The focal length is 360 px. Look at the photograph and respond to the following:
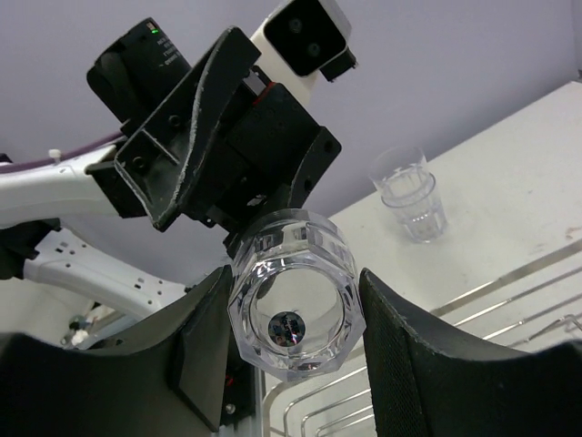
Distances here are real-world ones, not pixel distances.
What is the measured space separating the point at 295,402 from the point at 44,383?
0.478 meters

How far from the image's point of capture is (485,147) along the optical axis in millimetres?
655

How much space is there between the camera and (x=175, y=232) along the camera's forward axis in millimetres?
782

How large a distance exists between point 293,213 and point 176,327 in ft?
0.272

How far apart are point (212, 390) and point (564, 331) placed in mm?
413

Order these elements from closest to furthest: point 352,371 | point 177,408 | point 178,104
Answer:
1. point 177,408
2. point 178,104
3. point 352,371

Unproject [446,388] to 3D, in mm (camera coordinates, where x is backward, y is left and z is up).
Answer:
(-61, -26, -28)

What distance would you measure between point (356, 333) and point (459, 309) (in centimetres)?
38.8

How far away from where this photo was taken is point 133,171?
0.179m

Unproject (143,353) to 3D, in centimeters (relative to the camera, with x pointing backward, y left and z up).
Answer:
(-6.7, 2.9, -2.5)

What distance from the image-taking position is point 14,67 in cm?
57.6

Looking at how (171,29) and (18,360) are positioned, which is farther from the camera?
(171,29)

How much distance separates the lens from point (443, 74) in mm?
659

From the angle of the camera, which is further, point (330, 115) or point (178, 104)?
point (330, 115)

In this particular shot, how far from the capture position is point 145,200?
156 mm

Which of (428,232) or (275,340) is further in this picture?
(428,232)

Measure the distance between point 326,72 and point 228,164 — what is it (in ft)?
0.299

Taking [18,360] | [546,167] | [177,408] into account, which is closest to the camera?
[18,360]

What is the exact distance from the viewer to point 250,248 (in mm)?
141

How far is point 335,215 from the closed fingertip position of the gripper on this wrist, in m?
0.606

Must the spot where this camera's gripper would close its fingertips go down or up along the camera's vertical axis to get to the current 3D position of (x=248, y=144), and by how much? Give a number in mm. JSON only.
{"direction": "up", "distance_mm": 67}

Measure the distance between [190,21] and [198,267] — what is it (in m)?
0.510

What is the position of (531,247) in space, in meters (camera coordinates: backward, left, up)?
(-0.466, -0.307, -0.030)

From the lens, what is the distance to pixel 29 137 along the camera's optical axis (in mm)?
636

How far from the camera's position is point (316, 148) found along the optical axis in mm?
229

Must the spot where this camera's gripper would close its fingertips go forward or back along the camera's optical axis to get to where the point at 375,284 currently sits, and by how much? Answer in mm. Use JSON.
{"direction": "back", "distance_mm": 25}

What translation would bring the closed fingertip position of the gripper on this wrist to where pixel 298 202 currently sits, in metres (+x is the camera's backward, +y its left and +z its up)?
(-0.060, -0.002, 0.030)
